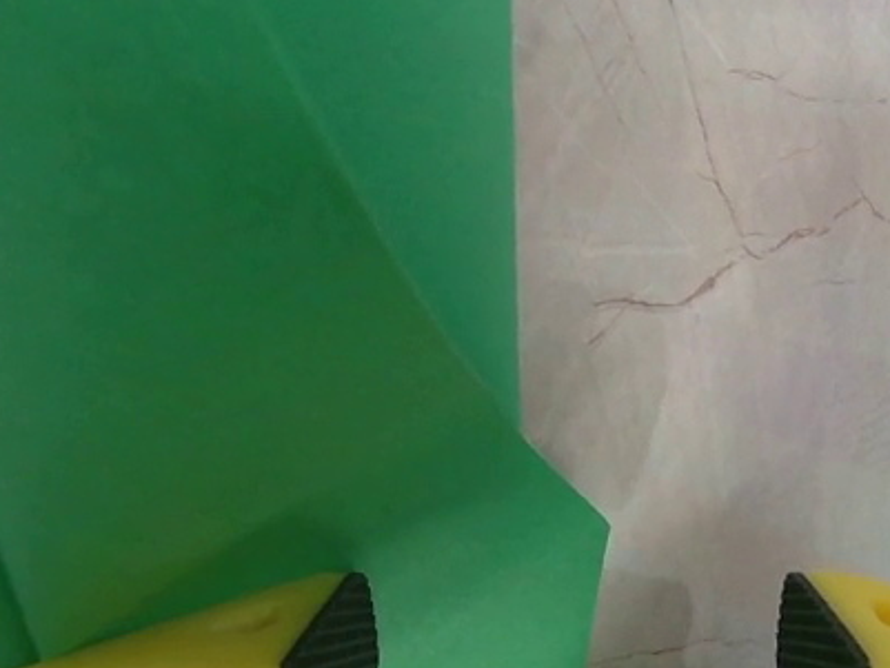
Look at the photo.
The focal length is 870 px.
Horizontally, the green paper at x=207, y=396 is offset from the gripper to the left.
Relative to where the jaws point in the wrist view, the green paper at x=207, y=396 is 2.9 cm up.
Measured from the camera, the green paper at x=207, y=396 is 7.8 cm away.
